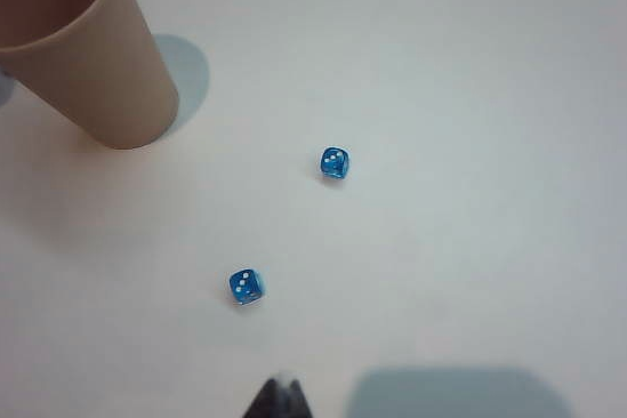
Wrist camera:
the blue die seen at <247, 286> real width:
1.4 centimetres.
